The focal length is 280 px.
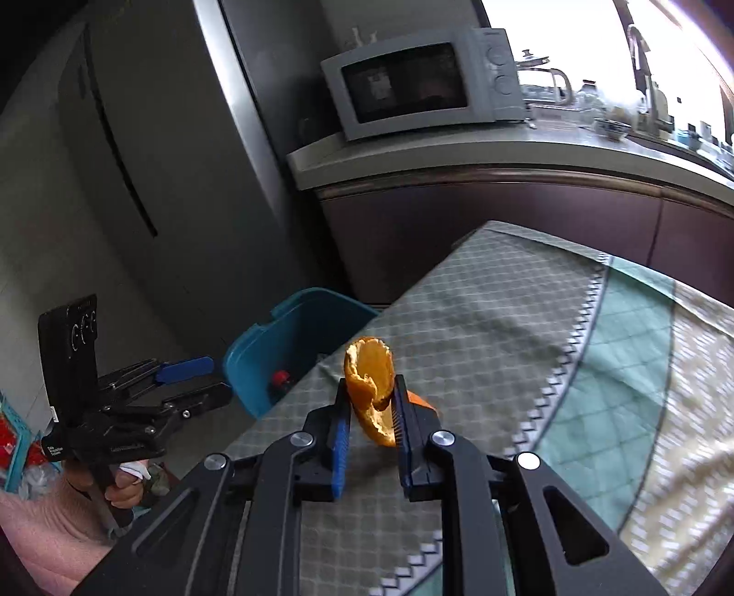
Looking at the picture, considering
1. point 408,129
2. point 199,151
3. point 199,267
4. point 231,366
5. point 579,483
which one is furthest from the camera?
point 199,267

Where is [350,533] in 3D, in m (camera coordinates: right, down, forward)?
(-0.011, 0.134, 0.136)

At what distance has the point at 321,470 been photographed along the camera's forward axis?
2.71 inches

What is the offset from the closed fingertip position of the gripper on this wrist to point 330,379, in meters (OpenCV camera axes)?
(-0.033, 0.016, 0.101)

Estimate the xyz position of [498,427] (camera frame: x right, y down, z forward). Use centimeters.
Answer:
(8.5, 7.3, 16.0)

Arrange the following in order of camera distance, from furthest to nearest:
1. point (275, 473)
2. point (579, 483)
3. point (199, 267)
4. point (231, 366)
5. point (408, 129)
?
point (199, 267)
point (408, 129)
point (231, 366)
point (579, 483)
point (275, 473)

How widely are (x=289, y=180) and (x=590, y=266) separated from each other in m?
0.58

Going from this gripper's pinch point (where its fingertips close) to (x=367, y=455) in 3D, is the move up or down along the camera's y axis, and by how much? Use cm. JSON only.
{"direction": "down", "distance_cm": 5.7}

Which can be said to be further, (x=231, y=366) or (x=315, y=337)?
(x=315, y=337)

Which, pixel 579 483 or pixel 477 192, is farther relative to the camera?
pixel 477 192

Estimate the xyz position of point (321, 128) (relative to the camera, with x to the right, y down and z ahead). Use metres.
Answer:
(-0.128, -0.513, 0.633)

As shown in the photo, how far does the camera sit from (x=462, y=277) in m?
0.27

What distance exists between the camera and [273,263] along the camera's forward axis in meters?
0.63

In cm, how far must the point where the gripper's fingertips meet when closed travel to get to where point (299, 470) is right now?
6.5

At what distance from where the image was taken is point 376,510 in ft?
0.47

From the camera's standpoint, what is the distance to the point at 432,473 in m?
0.07

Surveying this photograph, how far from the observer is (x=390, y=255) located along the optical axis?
624 mm

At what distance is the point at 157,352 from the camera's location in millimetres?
1050

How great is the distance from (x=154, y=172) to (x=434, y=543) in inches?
34.08

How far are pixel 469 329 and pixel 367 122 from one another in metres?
0.63

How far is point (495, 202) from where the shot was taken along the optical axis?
1.478 ft

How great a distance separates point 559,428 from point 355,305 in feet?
0.94

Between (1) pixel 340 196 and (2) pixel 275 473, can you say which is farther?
(1) pixel 340 196

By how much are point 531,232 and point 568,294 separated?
4.55 inches

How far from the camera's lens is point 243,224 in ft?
1.85

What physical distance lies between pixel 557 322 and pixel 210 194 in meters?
0.67

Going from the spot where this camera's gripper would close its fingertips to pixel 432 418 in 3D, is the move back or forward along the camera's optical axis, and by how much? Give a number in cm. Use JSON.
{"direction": "back", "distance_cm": 3.9}
